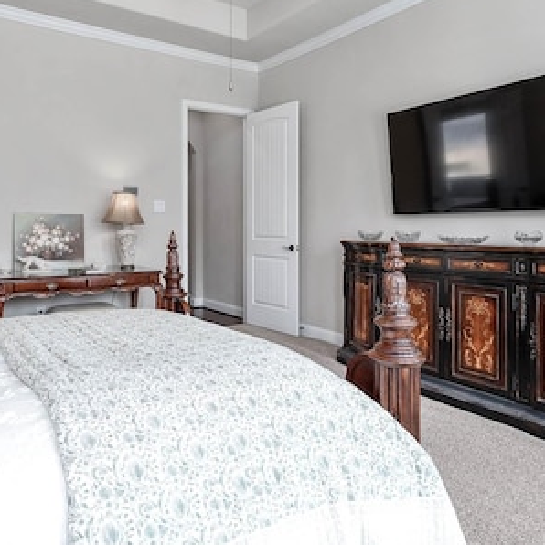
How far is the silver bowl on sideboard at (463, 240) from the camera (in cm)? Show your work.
Endpoints: (439, 240), (488, 240)
True size ≈ 31.8 cm
Size in the image = 488 − 439 = 49 px
Focal length ≈ 520 px
Distance = focal length × true size / size in the image = 520 × 31.8 / 49 = 337.5 cm
